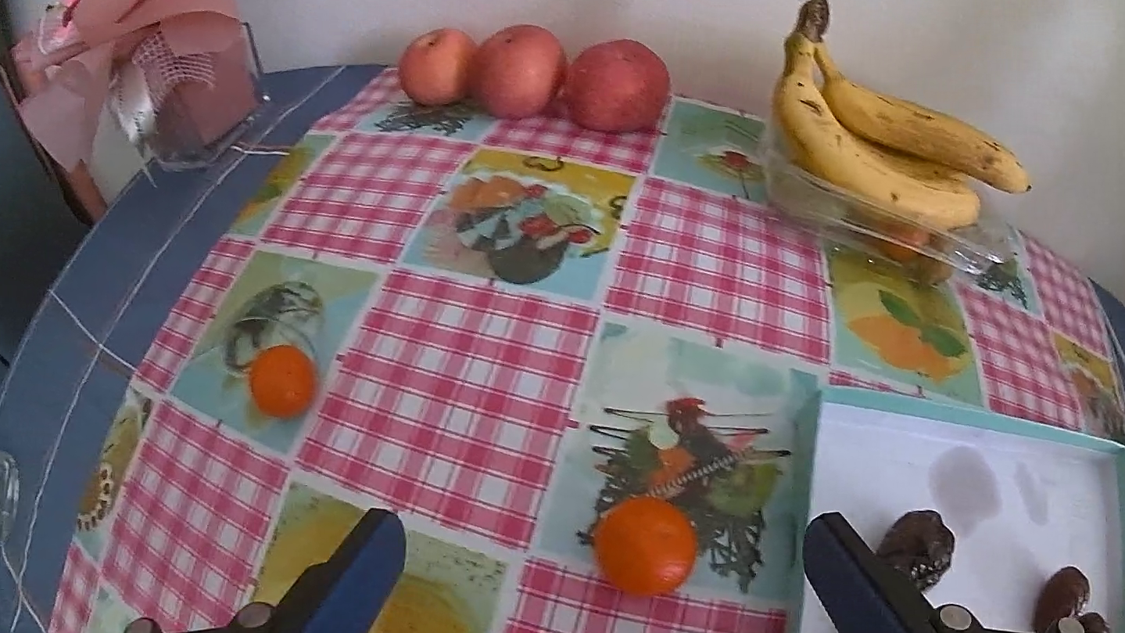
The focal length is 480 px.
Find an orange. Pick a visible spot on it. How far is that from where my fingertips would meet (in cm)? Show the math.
Where the fingertips would meet: at (599, 496), depth ≈ 13.1 cm
Orange: at (646, 539), depth ≈ 16.9 cm
Forward = object depth − fingertip depth = 16.9 − 13.1 = 3.8 cm
Right of the fingertips ≈ 1.7 cm
Down from the fingertips ≈ 2.7 cm
Distance = √(forward² + right² + down²) = √(3.8² + 1.7² + 2.7²) = 5.0 cm
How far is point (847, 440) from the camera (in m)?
0.215
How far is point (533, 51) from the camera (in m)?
0.297
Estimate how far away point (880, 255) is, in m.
0.286
